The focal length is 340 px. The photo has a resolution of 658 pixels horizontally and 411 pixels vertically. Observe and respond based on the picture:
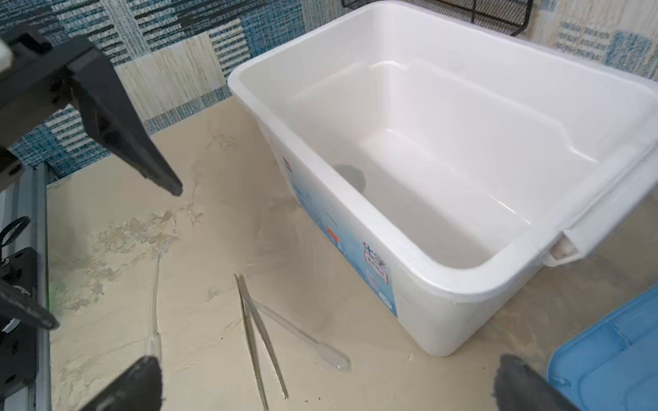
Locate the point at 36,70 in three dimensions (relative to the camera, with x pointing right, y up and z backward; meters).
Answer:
(-0.140, 0.061, -0.162)

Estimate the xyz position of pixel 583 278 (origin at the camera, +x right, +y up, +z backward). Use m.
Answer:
(0.251, -0.066, -0.343)

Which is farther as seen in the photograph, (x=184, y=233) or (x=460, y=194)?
(x=184, y=233)

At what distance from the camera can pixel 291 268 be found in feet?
1.330

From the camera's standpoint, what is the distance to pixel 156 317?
0.395 m

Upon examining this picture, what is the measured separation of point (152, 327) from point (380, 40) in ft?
1.385

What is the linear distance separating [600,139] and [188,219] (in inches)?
18.56

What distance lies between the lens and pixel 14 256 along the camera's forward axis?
0.476 meters

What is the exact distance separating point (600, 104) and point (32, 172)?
82.5 cm

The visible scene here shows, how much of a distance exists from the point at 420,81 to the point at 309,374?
13.31 inches

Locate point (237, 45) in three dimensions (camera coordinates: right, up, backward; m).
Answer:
(-0.190, 0.314, -0.701)

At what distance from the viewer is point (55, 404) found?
1.156ft

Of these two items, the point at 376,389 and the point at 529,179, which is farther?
the point at 529,179

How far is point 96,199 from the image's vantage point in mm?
541

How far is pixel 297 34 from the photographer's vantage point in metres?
0.759

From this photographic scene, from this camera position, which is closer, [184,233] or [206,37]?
[184,233]

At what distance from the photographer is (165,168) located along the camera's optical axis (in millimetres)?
199

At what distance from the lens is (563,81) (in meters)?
0.290

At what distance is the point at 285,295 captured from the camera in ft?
1.264

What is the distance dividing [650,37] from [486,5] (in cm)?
21.8

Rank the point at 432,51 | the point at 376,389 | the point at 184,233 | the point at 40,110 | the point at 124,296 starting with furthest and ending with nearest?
the point at 184,233 → the point at 124,296 → the point at 432,51 → the point at 376,389 → the point at 40,110

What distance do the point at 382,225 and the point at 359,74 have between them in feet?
0.976

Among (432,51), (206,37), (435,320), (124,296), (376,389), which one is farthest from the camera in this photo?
(206,37)
